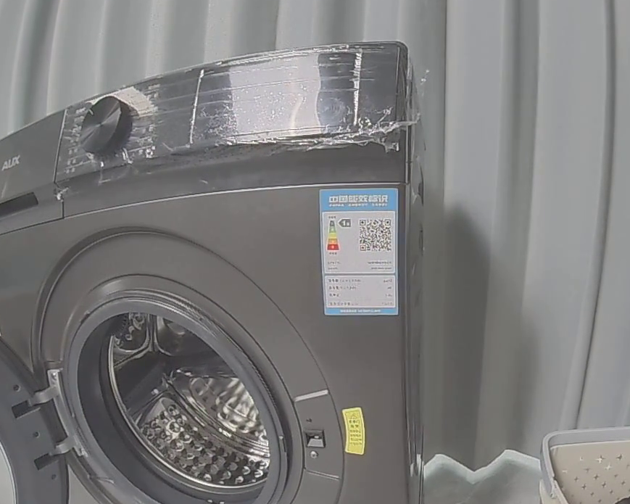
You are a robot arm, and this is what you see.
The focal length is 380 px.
Of the point at 209,450 and the point at 119,212, is the latter farther from the camera?
No.
What's the straight distance from the point at 297,203 over to the point at 209,450?
50.9 centimeters.
Give the depth of the point at 297,203 relative to the camera.
34.6 centimeters.
Need to know the nearer one: the point at 457,154 or the point at 349,311.
The point at 349,311.
How much farther off is the point at 178,344 than the point at 371,465?
42.6 centimeters.
